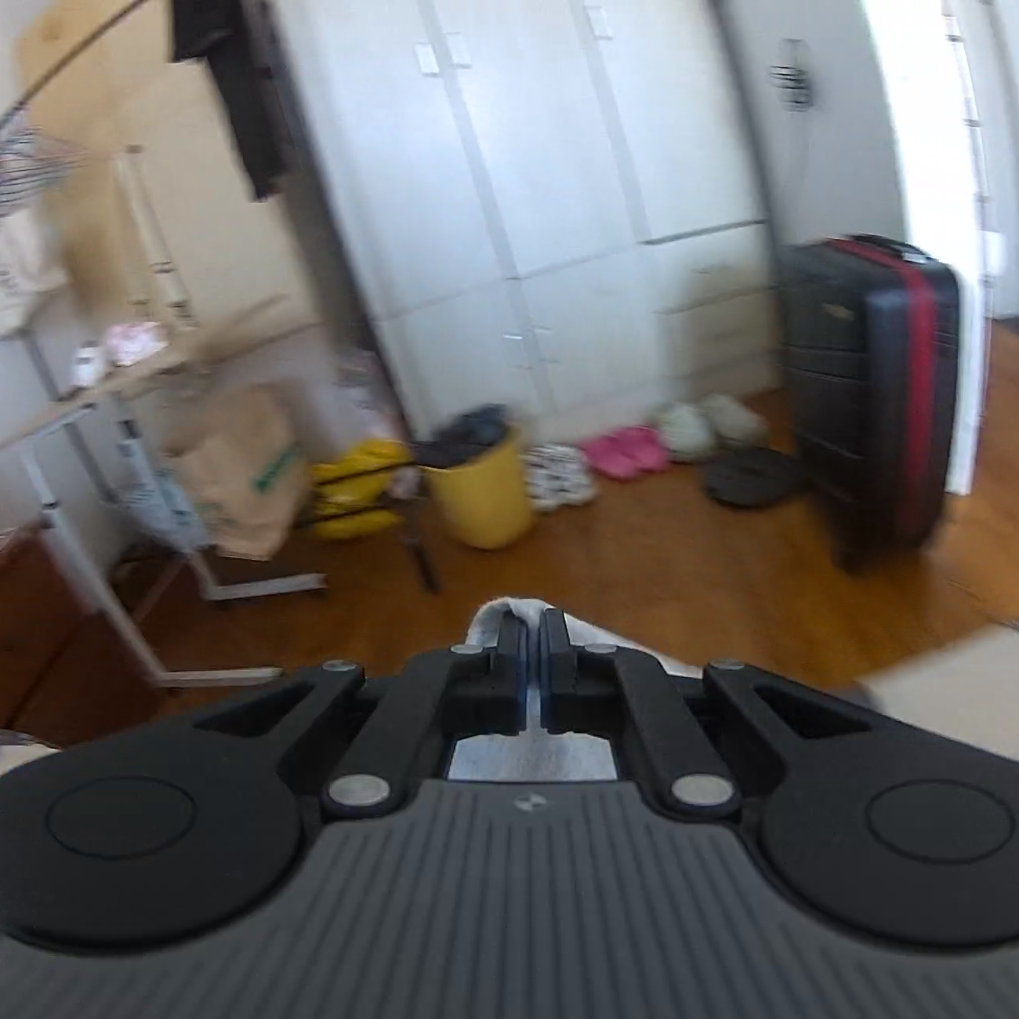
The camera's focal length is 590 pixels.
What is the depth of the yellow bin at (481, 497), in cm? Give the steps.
Physical size ≈ 19.7 cm
Edge pixels: (443, 516), (525, 481)
Size in pixels = √((525 − 443)² + (516 − 481)²) = 89 px
Distance from the camera = focal length × physical size ÷ size in pixels = 590 × 19.7 ÷ 89 = 130.6 cm
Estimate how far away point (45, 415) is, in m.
0.819
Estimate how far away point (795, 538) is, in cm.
108.0
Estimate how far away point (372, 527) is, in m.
1.515
